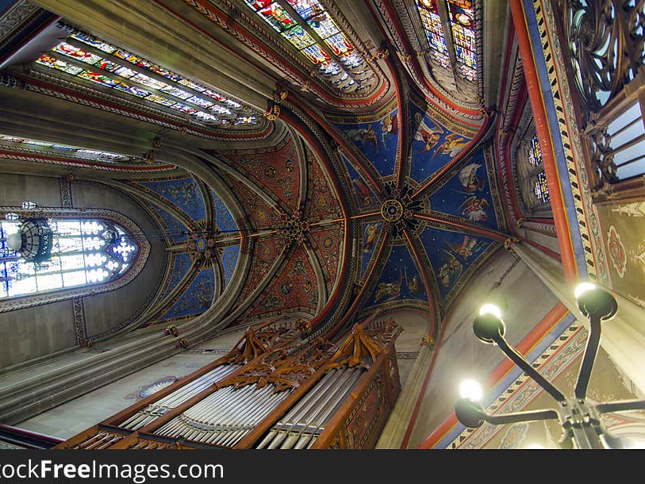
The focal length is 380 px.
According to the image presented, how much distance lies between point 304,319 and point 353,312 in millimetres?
1587

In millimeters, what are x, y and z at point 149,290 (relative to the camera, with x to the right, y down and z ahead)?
(-5826, 1646, 12609)

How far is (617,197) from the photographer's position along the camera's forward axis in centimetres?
297

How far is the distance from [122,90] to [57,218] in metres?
4.75

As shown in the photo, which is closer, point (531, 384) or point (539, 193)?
point (531, 384)

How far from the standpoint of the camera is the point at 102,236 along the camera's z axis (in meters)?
11.4

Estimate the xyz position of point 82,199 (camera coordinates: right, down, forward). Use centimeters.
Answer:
(-699, -123, 1090)

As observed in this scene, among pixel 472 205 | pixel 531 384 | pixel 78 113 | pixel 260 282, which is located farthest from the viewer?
pixel 260 282

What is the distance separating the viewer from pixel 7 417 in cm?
639

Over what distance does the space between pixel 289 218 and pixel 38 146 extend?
22.9 ft

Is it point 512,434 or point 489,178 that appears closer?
point 512,434

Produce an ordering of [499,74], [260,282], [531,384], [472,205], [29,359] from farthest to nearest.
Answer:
[260,282], [472,205], [29,359], [499,74], [531,384]

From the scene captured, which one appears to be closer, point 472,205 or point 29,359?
point 29,359

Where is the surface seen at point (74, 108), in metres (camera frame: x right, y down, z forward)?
(-4.89, -2.64, 7.42)

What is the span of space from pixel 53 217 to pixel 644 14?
11973 millimetres

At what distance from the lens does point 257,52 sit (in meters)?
7.19

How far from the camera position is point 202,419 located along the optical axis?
5.91 metres

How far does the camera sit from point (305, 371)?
7.25 metres

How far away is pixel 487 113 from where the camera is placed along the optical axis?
25.9 feet

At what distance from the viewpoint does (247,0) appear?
6.70 m

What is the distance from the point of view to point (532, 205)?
8.99 m

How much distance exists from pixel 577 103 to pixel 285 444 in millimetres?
4961

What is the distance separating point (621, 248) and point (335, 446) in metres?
3.74
